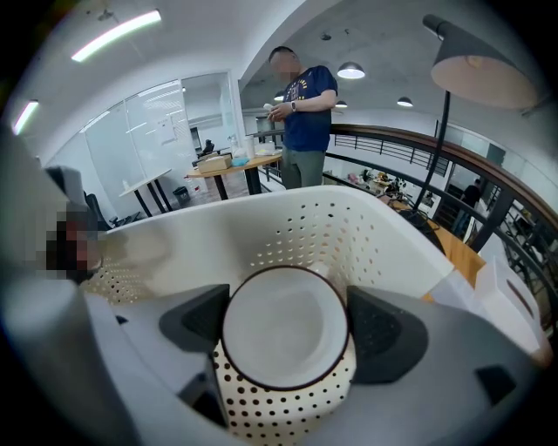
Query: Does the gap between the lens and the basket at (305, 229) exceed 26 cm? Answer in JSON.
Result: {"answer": false}
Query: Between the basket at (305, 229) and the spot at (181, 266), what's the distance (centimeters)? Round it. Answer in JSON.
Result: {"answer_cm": 12}
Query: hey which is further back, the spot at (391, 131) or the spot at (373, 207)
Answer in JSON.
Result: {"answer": "spot at (391, 131)"}
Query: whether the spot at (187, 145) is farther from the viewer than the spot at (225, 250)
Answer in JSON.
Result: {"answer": true}
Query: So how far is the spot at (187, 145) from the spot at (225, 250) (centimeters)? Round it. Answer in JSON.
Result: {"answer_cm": 290}
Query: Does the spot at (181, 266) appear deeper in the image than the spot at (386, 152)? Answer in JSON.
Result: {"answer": false}
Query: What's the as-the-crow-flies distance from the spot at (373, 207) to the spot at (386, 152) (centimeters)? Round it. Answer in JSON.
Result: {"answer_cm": 634}
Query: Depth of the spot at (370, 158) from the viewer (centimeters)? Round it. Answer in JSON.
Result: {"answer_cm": 470}
